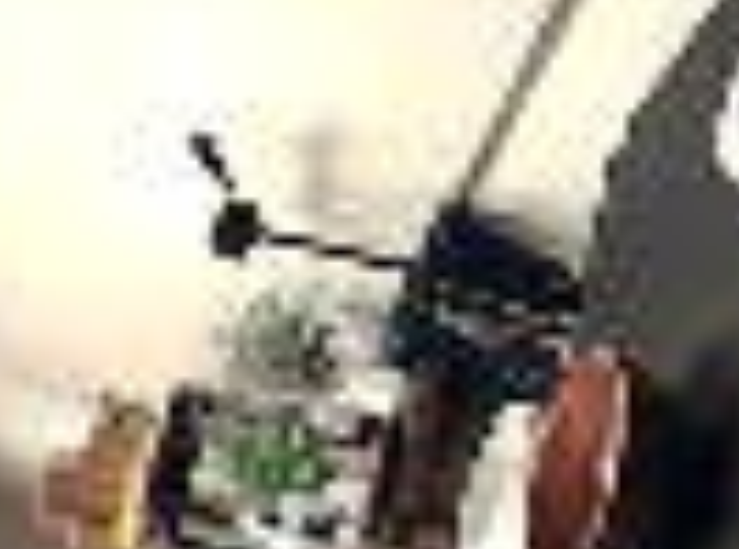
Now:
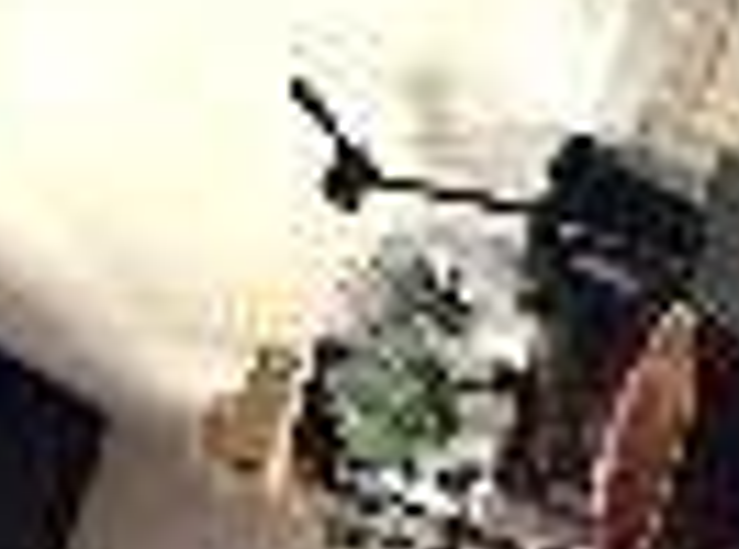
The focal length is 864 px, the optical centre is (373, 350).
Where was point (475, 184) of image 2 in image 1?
[355, 242]
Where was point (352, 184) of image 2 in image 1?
[240, 237]
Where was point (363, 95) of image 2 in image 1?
[254, 152]
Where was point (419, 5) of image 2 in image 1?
[323, 71]
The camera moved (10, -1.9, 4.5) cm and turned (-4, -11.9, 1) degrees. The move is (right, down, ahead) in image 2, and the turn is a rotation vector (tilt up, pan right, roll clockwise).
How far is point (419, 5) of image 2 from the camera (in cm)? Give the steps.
Match in image 1: (323, 71)
Lens distortion: too large to triangulate
Estimated depth: about 106.3 cm
